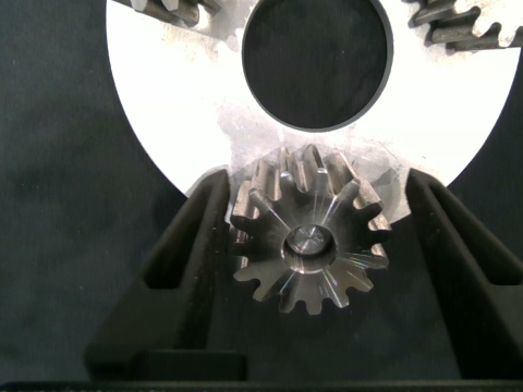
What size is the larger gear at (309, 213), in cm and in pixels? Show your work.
Physical size ≈ 5.5 cm
Edge pixels: (307, 147), (313, 314)
Apparent size = √((313 − 307)² + (314 − 147)²) = 167 px
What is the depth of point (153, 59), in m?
0.12
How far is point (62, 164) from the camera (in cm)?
13.6
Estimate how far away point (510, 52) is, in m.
0.12
